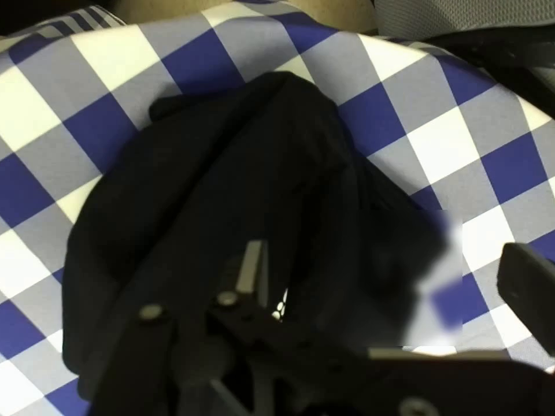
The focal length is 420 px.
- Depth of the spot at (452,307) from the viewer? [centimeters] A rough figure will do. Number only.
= 36
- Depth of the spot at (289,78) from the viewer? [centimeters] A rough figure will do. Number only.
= 28
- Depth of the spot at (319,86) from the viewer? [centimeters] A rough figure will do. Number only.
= 30
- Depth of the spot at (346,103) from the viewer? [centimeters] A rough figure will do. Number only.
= 30
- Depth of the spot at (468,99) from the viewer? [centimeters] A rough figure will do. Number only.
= 30
